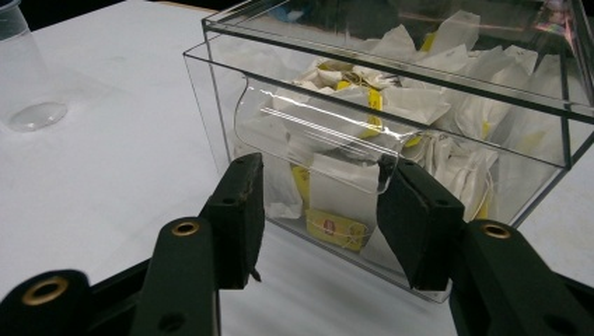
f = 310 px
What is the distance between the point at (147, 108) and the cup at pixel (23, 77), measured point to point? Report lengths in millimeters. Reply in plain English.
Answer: It's about 92mm.
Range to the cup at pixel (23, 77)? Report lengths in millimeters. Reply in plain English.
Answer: Approximately 243mm.
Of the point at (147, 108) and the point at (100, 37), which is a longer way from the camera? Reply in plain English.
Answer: The point at (100, 37) sits farther back.
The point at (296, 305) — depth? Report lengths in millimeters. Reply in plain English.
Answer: I'd estimate 158mm.
